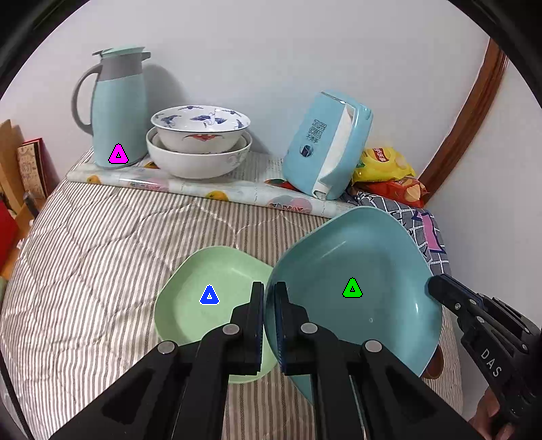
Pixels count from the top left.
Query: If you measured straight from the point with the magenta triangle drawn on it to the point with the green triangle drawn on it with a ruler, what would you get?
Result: 428 millimetres
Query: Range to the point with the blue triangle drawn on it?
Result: 231 millimetres
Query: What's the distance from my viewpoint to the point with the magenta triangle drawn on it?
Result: 298 millimetres
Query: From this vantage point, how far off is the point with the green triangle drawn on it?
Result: 147 millimetres
